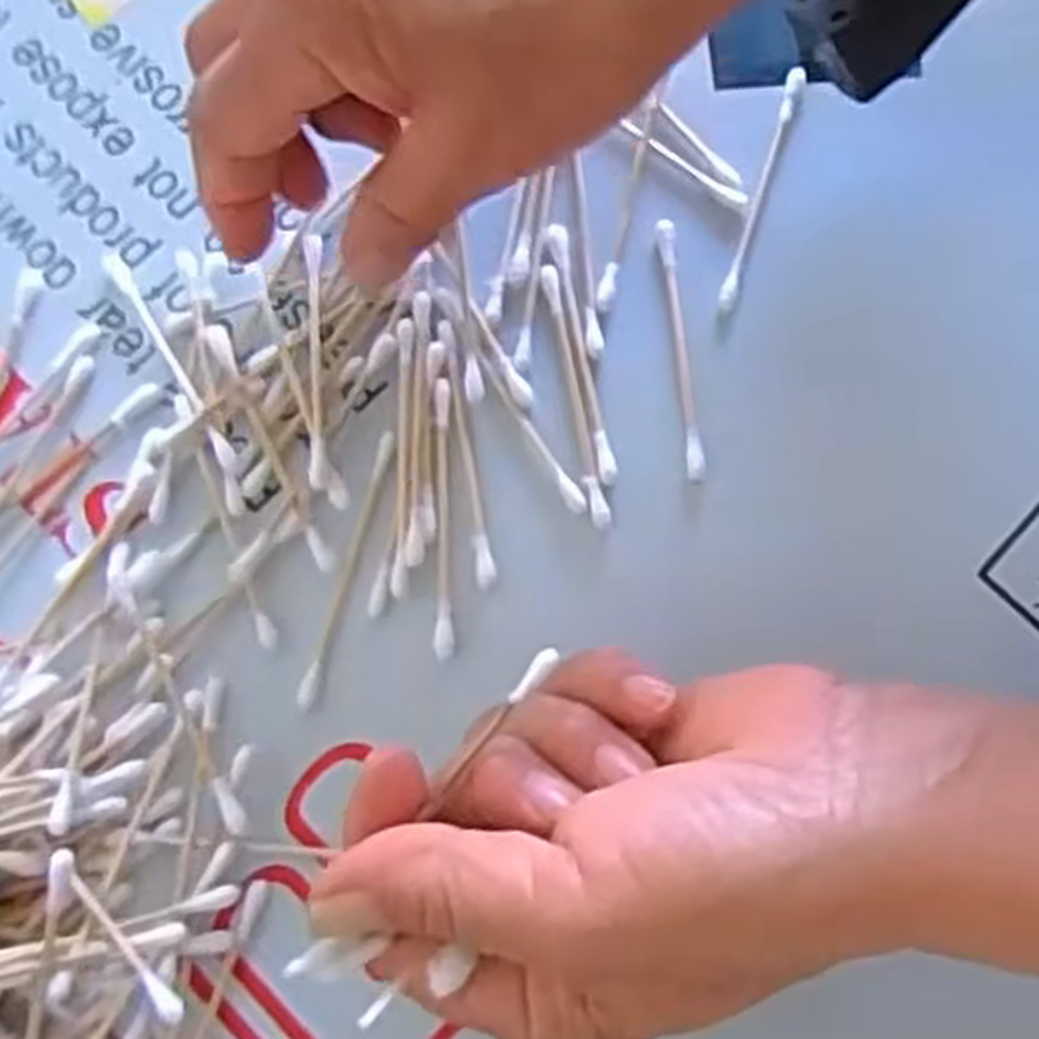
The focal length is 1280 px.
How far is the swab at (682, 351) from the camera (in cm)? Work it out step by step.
Endpoints: (660, 218), (697, 483)
Actual size ≈ 7.1 cm
Size in pixels = sqrt((697 - 660)^2 + (483 - 218)^2) = 268 px
Distance = focal length * actual size / size in pixels = 1280 * 7.1 / 268 = 33.9 cm
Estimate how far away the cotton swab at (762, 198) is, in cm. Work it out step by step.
Endpoints: (802, 68), (719, 326)
Actual size ≈ 7.5 cm
Size in pixels = sqrt((802 - 719)^2 + (326 - 68)^2) = 271 px
Distance = focal length * actual size / size in pixels = 1280 * 7.5 / 271 = 35.4 cm
